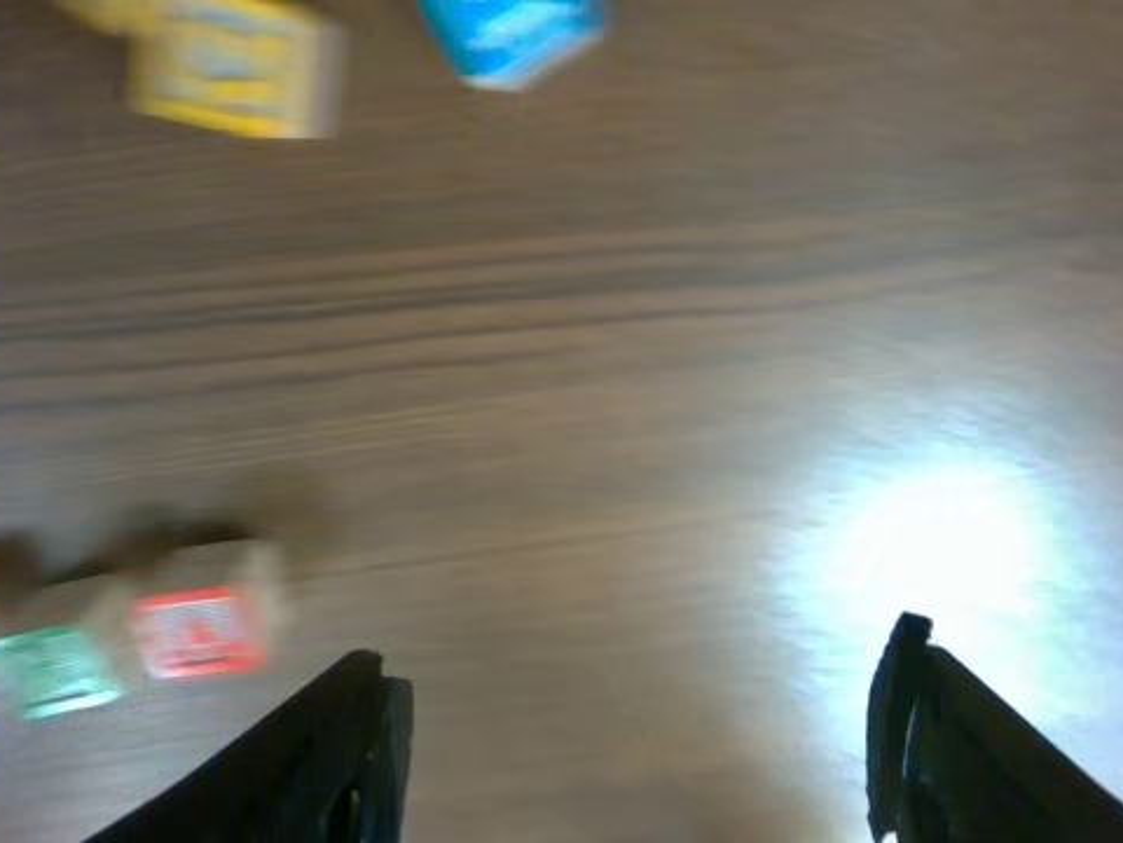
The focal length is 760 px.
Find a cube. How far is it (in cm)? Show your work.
Location: (211, 598)
Opposite edges: (203, 547), (216, 672)
Size in pixels = √((216 - 203)² + (672 - 547)²) = 126 px
Physical size ≈ 4.1 cm
Distance = focal length · physical size / size in pixels = 760 · 4.1 / 126 = 24.7 cm
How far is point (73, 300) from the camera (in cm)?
22.6
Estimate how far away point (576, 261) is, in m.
0.233
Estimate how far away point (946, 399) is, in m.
0.256
